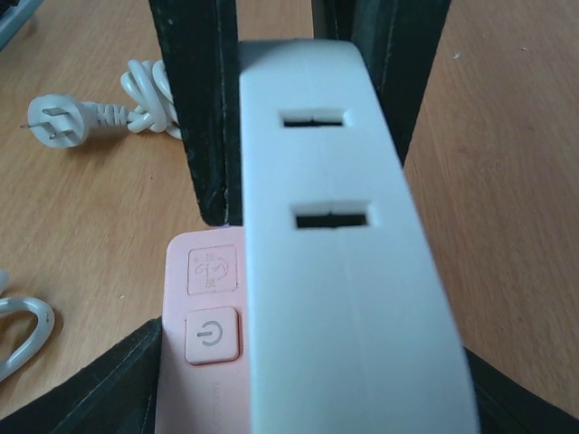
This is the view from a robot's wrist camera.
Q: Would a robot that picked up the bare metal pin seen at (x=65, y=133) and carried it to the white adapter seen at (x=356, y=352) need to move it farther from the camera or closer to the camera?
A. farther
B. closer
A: B. closer
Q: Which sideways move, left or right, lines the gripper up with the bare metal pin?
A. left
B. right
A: A. left
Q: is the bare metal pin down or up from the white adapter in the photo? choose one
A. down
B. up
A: B. up
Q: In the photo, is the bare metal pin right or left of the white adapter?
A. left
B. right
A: A. left
